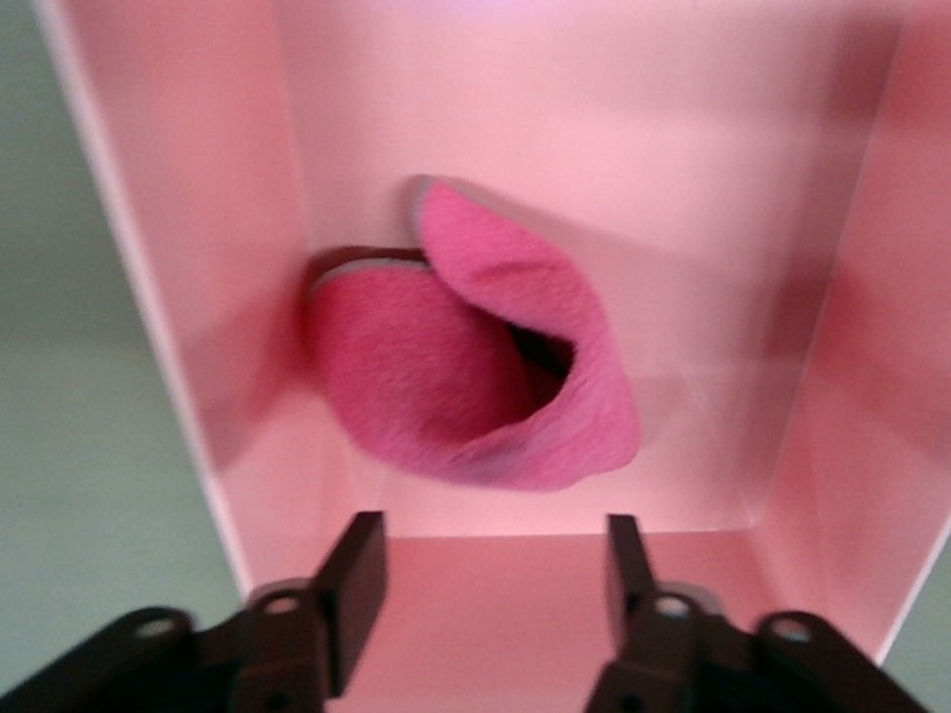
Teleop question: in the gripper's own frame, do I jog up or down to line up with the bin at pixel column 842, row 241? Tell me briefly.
Move up.
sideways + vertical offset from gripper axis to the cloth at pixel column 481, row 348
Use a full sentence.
The in-plane displacement between the gripper axis and the cloth amounts to 1.2 centimetres to the left and 3.6 centimetres up.
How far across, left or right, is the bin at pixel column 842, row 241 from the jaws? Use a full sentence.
The left/right gap between the gripper fingers and the bin measures 13.7 centimetres to the right.
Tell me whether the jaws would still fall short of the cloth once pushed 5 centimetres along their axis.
yes
